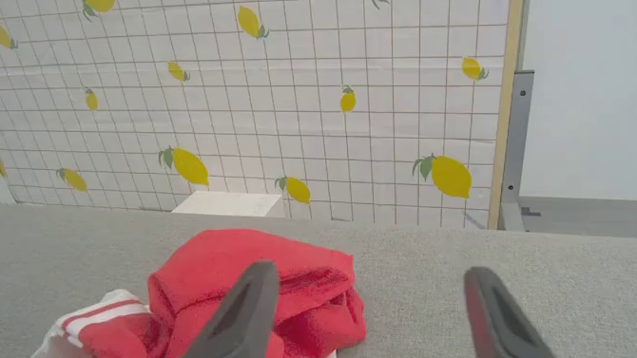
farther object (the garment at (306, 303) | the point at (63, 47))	the point at (63, 47)
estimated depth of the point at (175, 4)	0.965 m
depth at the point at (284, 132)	1.013 m
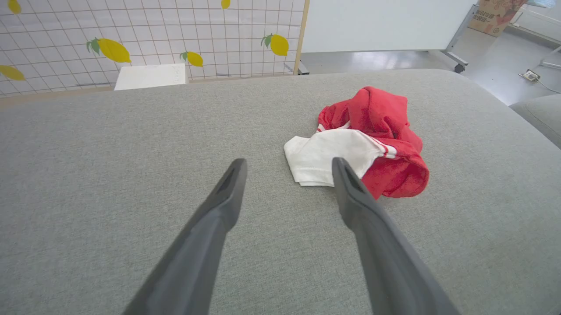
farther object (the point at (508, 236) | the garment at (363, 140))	the point at (508, 236)
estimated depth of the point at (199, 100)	0.352 m
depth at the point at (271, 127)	0.318 m
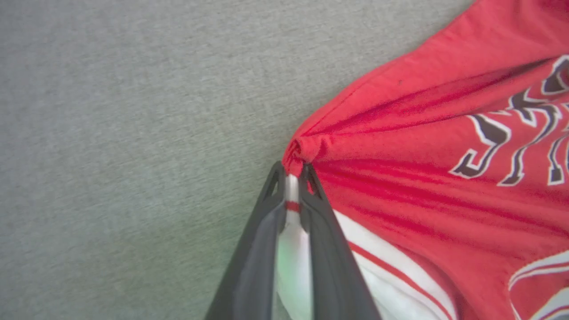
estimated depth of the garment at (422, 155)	0.122 m
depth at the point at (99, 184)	0.114 m
